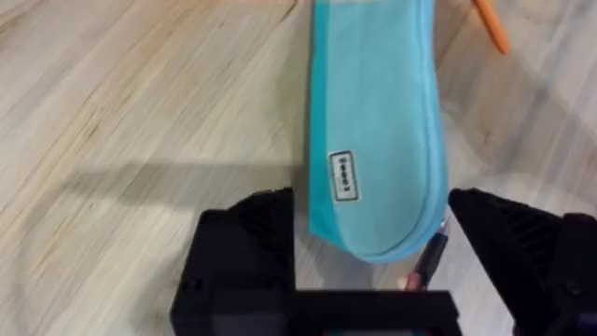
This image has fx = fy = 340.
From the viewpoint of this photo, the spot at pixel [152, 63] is 0.248 m away.
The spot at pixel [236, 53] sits 0.264 m from the camera.
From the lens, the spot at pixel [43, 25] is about 0.233 m away.
